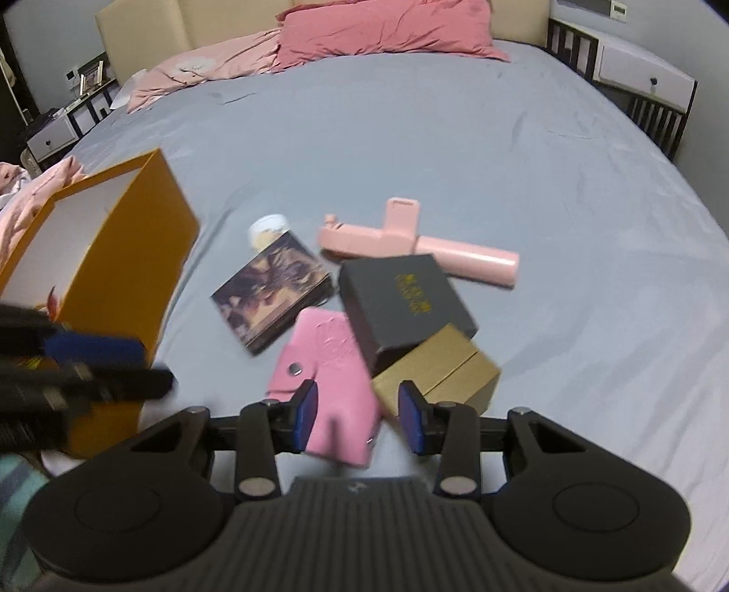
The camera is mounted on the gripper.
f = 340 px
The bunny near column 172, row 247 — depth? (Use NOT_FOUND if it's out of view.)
NOT_FOUND
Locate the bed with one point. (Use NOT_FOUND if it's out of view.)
column 456, row 150
